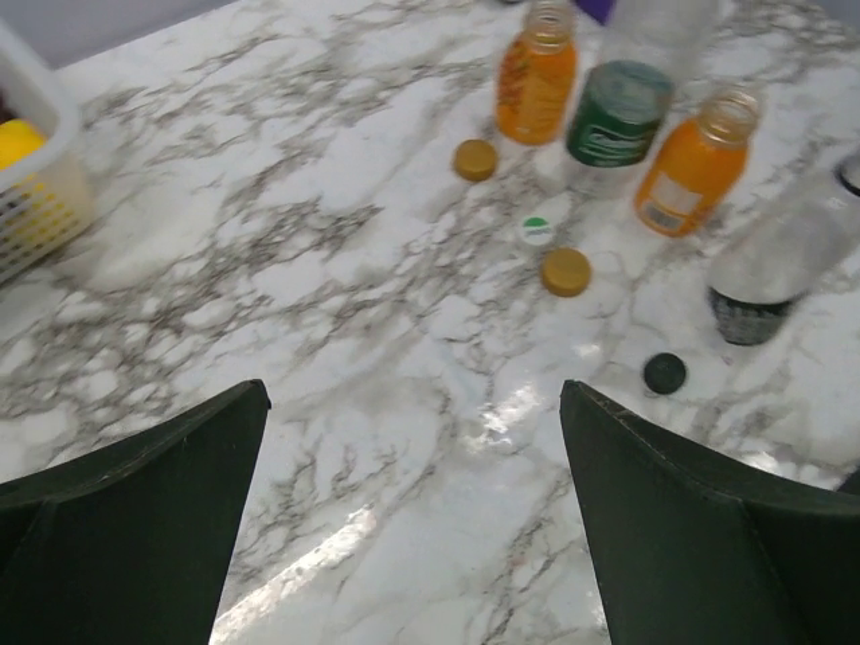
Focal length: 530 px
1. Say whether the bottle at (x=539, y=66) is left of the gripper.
no
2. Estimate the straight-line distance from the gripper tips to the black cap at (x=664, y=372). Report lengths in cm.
28.9 cm
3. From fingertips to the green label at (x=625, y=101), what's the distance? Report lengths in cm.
31.9 cm
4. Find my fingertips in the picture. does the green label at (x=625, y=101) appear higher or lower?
higher
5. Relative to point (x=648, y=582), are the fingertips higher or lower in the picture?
higher
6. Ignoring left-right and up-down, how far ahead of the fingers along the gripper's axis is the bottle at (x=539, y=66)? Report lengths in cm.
34.6 cm
